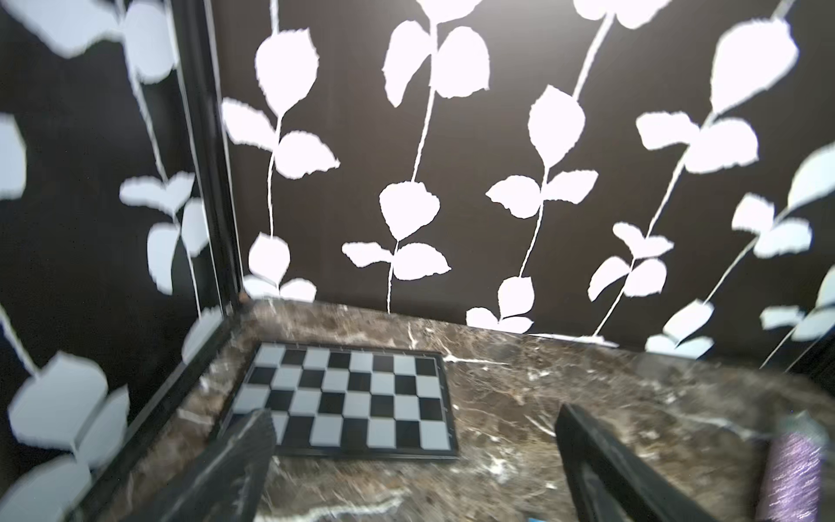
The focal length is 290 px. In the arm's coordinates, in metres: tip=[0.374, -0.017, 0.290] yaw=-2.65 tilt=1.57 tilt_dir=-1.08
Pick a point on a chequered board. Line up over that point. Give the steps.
Chequered board: at (361, 403)
Where the gripper would land: below the image
Offset right in the image ≈ -0.025 m
Offset up in the image ≈ 0.189 m
Image right, in the arm's axes = (cos(yaw), sin(yaw)) = (cos(-2.65), sin(-2.65)) = (-0.882, -0.472)
Image up, in the arm's axes = (-sin(yaw), cos(yaw)) = (0.472, -0.882)
Move = offset right × image right + offset up × image up = -0.025 × (-0.882, -0.472) + 0.189 × (0.472, -0.882) = (0.111, -0.155) m
Target = tip + move = (0.374, -0.017) + (0.111, -0.155) = (0.485, -0.172) m
Distance to move = √(0.111² + (-0.155)²) = 0.191 m
Lined up before the move (within 0.02 m)? 0.191 ≥ 0.02, so no
